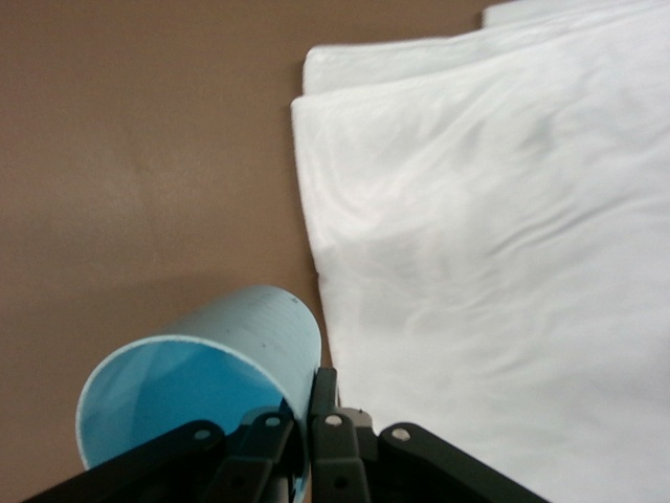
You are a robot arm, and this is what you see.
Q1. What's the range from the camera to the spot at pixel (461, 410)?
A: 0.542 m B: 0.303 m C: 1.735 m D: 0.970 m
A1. B: 0.303 m

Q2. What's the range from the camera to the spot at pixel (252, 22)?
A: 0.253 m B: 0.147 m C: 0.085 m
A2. A: 0.253 m

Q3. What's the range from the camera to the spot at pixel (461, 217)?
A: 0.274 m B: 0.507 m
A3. A: 0.274 m

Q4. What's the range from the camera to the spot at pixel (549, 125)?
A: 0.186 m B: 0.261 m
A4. B: 0.261 m

